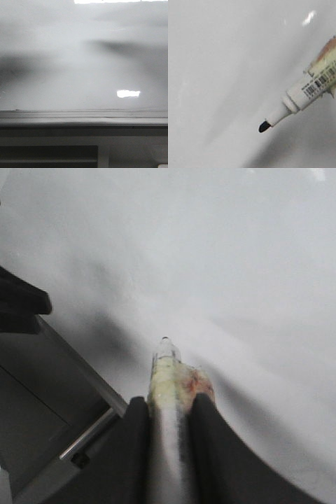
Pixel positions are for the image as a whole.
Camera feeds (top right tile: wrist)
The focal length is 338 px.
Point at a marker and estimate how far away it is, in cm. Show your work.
Position in the image: (324, 81)
Edges: (312, 63), (335, 88)
Apparent span = sqrt((335 - 312)**2 + (88 - 63)**2) = 34 px
Actual span ~ 2.0 cm
Distance = focal length * actual span / apparent span = 338 * 2.0 / 34 = 19.9 cm
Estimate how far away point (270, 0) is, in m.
0.256
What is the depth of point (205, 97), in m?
0.213
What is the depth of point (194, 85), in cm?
20.8
